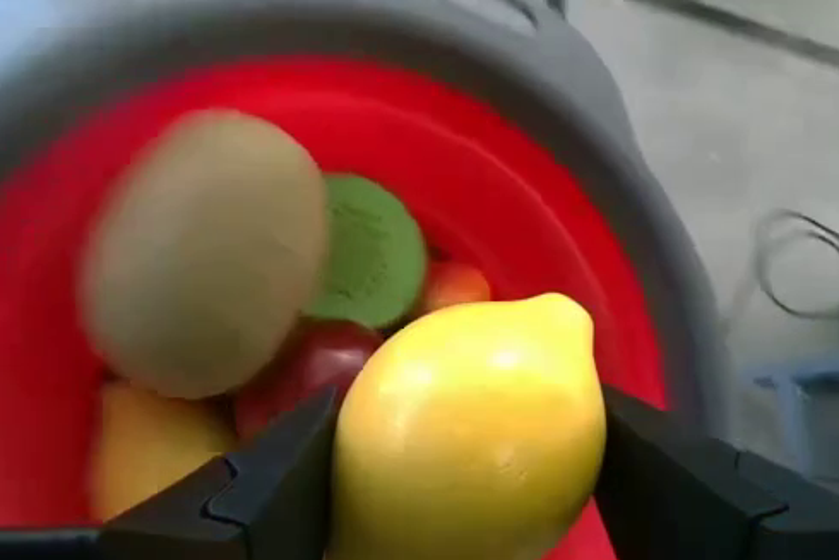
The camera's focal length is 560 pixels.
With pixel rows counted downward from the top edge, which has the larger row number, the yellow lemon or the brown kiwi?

The yellow lemon

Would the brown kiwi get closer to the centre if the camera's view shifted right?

No

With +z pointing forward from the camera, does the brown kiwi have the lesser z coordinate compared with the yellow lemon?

No

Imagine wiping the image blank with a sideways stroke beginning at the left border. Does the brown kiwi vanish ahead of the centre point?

Yes

